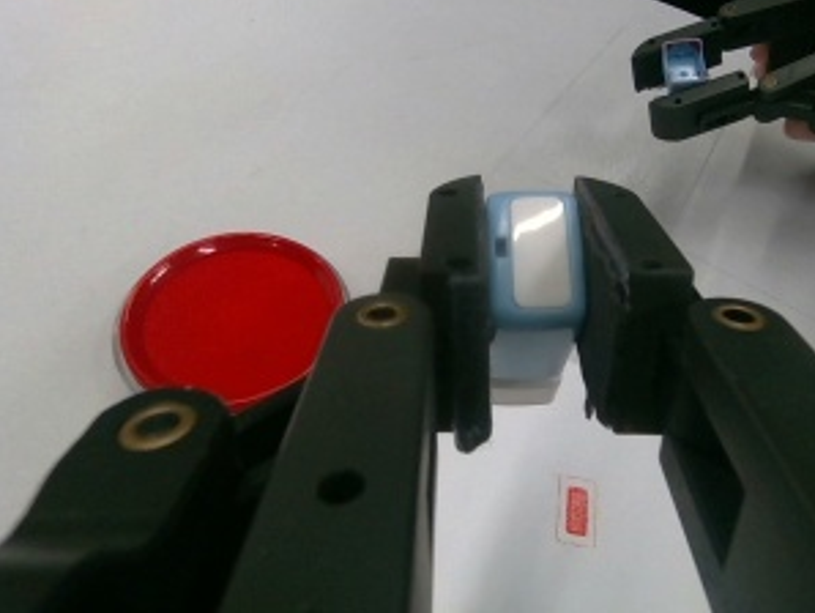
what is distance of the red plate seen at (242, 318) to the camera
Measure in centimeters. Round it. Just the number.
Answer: 21
